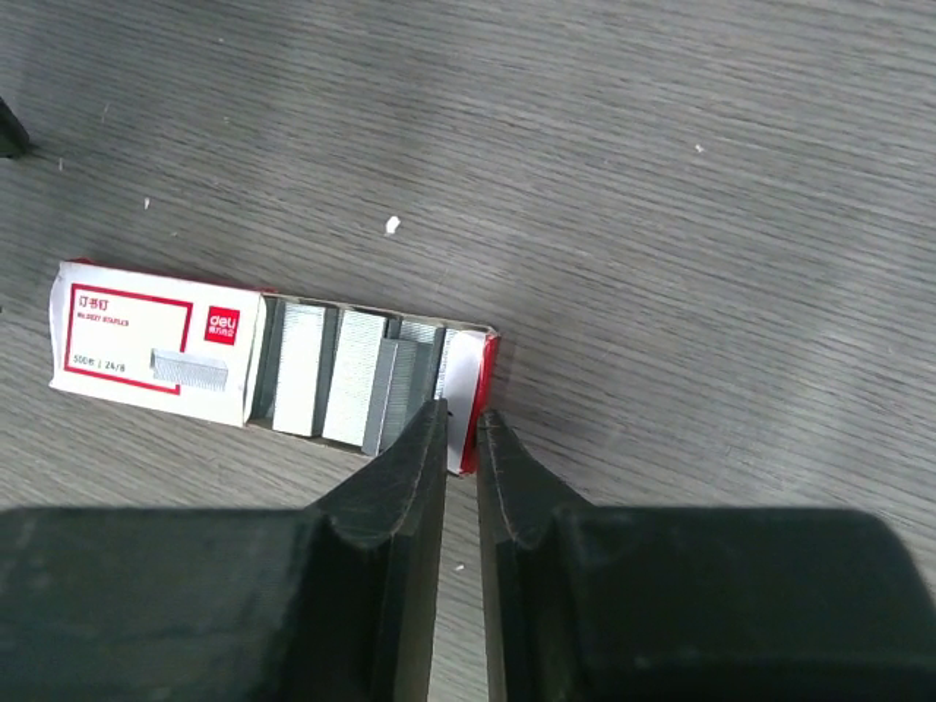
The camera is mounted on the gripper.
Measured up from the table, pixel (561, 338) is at 0 mm.
